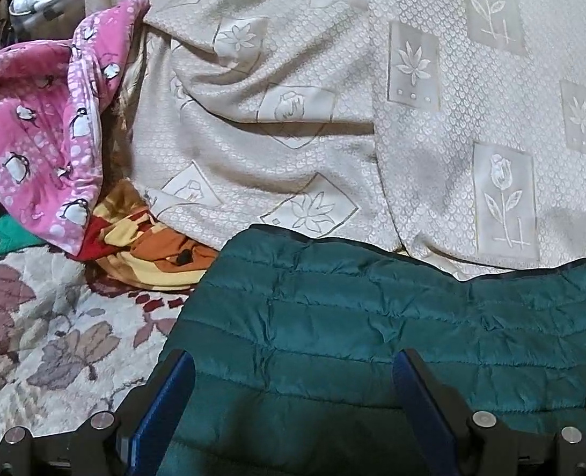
From the camera, how far is the surface at (356, 309) in centimeters? Answer in JSON.
Answer:
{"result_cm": 23.0}
Is the surface at (206, 412) nearer to the camera than the surface at (137, 183), or the other way round? Answer in JSON.
Answer:
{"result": "surface at (206, 412)"}
Between the surface at (455, 129) and the surface at (436, 323), which is nearer the lens? Answer in JSON.
Answer:
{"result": "surface at (436, 323)"}
